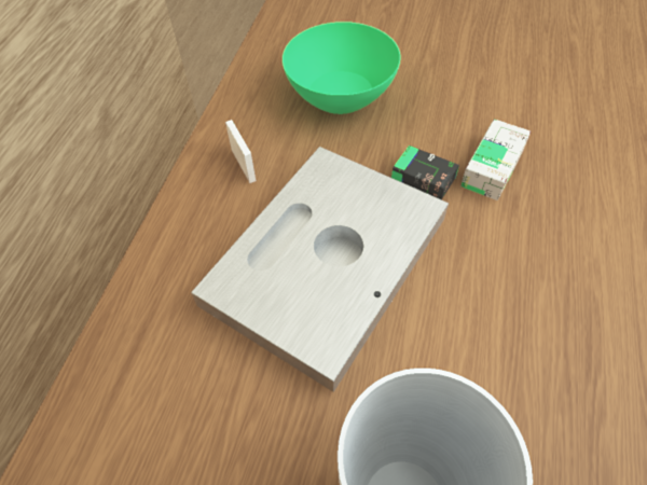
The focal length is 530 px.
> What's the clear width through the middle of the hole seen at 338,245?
4.7cm
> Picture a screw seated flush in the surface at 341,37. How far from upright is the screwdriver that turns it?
67 degrees
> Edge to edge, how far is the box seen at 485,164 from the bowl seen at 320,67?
11.9cm
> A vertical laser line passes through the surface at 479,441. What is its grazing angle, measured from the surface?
4 degrees
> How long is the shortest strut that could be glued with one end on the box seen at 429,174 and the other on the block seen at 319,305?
1.8cm
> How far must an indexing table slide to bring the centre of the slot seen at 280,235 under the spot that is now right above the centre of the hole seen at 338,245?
5.7cm
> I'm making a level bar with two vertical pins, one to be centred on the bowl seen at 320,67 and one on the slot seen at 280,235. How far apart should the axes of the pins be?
24.1cm
